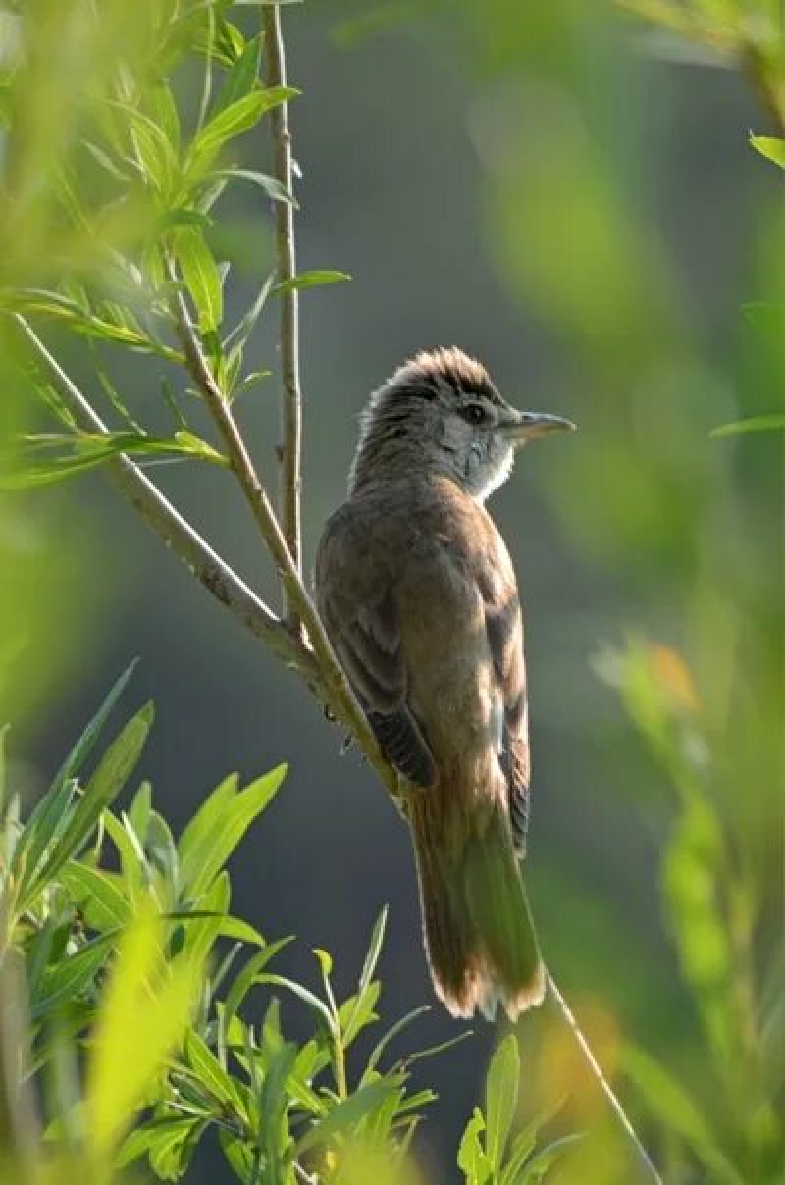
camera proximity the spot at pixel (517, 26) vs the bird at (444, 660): The spot at pixel (517, 26)
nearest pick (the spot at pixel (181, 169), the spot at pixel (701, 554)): The spot at pixel (701, 554)
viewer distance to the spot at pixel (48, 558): 387mm
